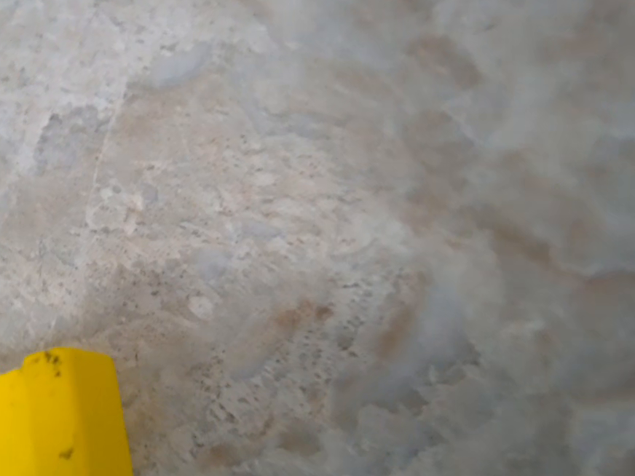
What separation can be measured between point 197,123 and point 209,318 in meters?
0.045

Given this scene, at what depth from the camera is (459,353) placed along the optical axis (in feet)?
0.377

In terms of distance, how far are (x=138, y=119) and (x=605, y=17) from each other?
0.102 m

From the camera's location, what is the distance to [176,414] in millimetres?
105

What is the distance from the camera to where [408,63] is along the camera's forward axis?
12.9 cm

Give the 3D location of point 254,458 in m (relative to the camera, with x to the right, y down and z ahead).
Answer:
(-0.013, 0.045, 0.105)

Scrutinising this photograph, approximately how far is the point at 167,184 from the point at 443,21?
0.071m

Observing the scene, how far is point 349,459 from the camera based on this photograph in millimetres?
107

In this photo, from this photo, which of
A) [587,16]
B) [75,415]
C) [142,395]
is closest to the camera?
[75,415]

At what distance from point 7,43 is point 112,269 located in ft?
0.227

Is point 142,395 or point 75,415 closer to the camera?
point 75,415

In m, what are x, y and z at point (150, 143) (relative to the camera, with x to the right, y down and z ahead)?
(-0.041, -0.022, 0.119)

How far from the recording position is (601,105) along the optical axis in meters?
0.130

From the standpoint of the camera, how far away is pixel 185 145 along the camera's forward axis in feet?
0.393

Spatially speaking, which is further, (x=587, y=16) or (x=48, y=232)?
(x=587, y=16)

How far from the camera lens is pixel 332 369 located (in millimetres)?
111

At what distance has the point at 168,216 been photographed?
115 mm

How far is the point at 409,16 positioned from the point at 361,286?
0.060 m

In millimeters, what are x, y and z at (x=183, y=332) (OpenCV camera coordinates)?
(-31, 20, 109)

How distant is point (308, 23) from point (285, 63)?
1.1 cm

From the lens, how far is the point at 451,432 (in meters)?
0.111

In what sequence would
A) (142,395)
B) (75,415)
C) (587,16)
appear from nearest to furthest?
(75,415)
(142,395)
(587,16)
